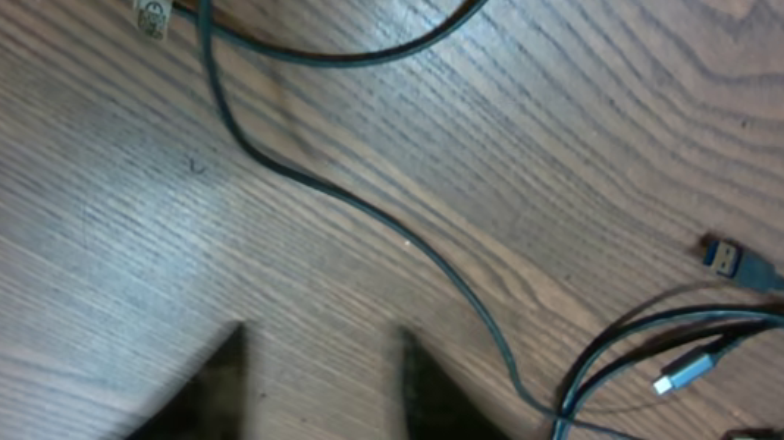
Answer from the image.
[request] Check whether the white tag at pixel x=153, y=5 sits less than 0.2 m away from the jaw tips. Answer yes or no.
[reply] yes
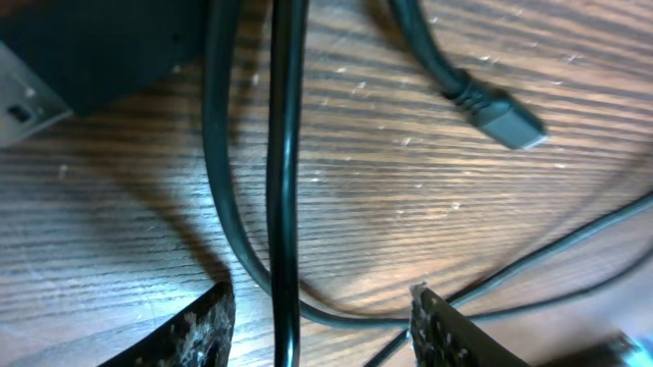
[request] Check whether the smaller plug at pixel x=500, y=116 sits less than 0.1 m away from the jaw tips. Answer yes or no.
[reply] yes
